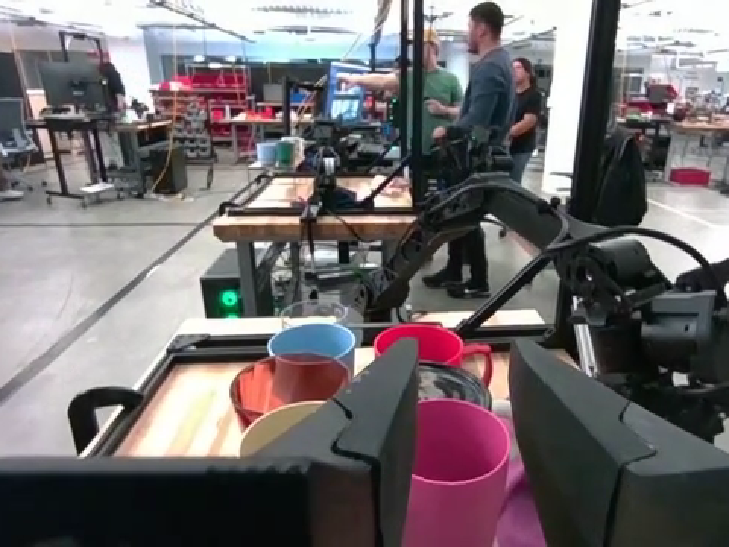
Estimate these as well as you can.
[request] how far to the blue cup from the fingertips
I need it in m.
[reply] The fingertips are 0.376 m from the blue cup.
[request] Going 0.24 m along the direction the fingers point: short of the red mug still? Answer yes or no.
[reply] Yes.
